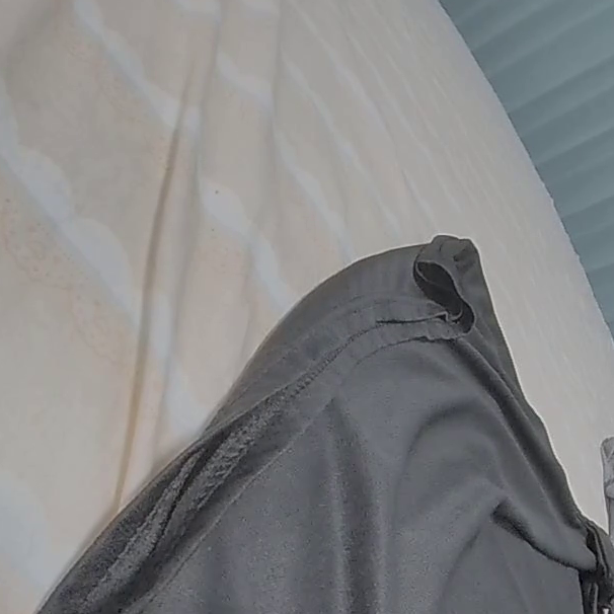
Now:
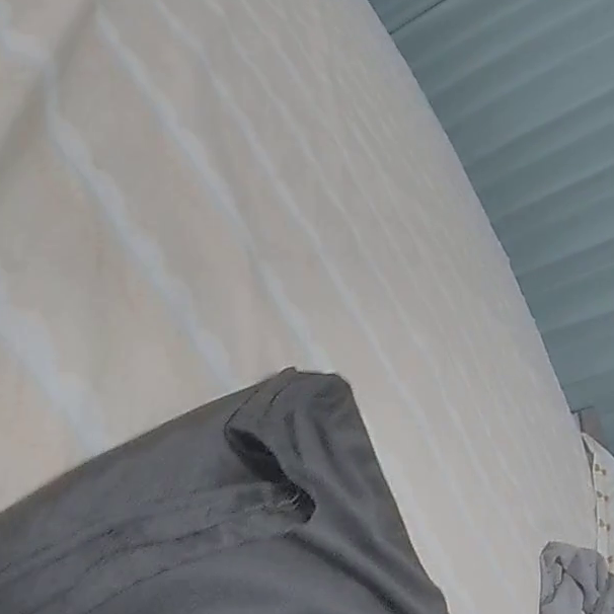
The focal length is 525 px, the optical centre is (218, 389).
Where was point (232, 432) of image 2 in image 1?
[419, 265]
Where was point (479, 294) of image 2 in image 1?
[533, 223]
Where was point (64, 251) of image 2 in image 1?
[314, 139]
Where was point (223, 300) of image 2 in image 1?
[390, 188]
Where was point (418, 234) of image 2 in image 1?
[485, 167]
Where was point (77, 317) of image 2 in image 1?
[329, 179]
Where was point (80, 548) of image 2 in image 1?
[366, 308]
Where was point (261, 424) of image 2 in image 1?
[435, 261]
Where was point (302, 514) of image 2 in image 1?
[464, 326]
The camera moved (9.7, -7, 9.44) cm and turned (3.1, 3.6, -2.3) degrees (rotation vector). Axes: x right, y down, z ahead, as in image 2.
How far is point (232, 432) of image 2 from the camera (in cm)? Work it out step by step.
In image 1: (419, 265)
Lens distortion: too large to triangulate
Estimated depth ≈ 21.3 cm
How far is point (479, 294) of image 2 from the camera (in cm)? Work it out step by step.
In image 1: (533, 223)
Lens distortion: too large to triangulate
Estimated depth ≈ 71.3 cm
